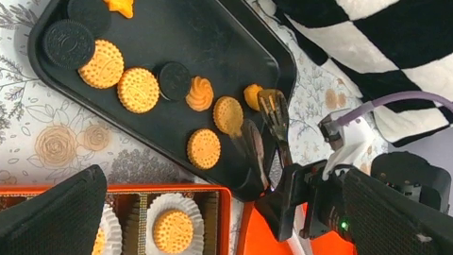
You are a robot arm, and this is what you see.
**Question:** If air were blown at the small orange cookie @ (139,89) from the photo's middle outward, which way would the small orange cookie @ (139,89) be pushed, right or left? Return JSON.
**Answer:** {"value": "left"}

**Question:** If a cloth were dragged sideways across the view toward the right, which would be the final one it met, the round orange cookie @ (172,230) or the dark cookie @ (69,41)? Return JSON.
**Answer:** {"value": "the round orange cookie"}

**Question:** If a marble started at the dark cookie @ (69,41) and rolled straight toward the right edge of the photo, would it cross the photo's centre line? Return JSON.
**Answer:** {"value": "yes"}

